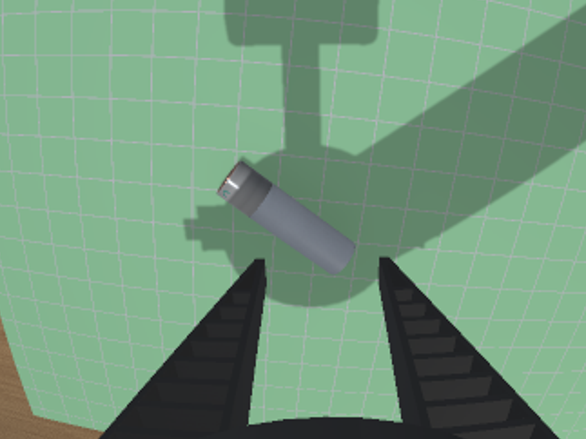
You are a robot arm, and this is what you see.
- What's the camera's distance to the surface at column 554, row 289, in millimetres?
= 239
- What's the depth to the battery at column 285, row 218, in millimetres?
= 209
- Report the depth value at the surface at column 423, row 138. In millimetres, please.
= 208
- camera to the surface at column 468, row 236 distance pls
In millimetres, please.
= 227
